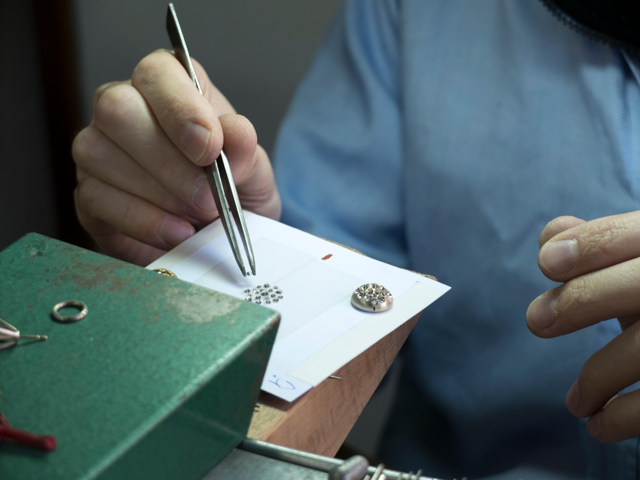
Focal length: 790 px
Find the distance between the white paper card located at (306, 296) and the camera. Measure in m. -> 0.37 m.
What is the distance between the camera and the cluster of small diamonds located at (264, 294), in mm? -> 374 mm.
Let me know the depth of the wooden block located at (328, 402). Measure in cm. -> 34 cm.
